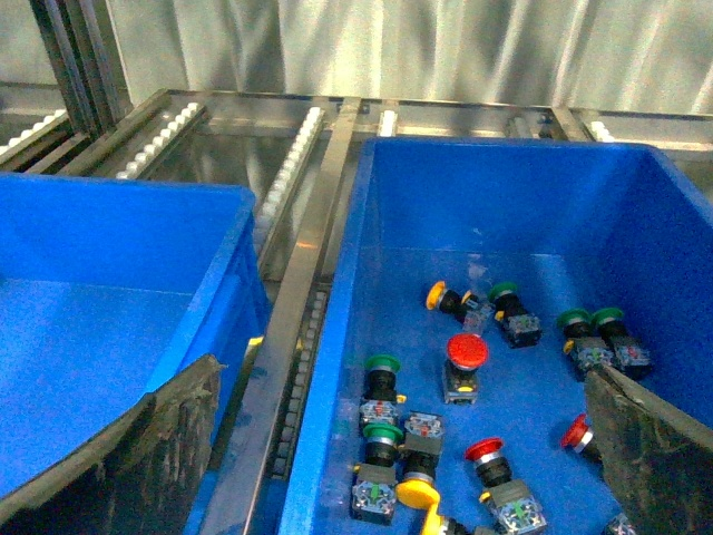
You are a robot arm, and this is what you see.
### Am I to the right of the yellow button at (418, 489), meaning I should slide left? Yes or no?
no

### Need the vertical delta between the gripper's pointing axis and the yellow button at (418, 489) in tool coordinates. No need to be exact.
In the end effector frame, the vertical misalignment between the approach axis and the yellow button at (418, 489) is 27 cm down.

### How far does the camera sit from the red button at (466, 350)? No need to be exact.
The red button at (466, 350) appears at a camera distance of 45 cm.

### gripper pushed 6.5 cm where it points... still short of the yellow button at (418, 489)? Yes or no?
yes

